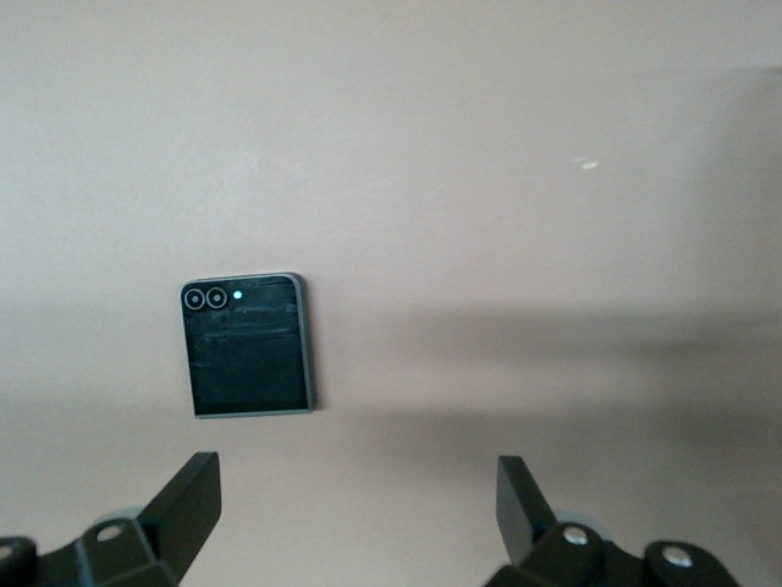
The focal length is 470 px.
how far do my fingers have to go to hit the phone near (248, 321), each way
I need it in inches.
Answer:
Shift 2.9 in left, 1.2 in up and 4.8 in forward.
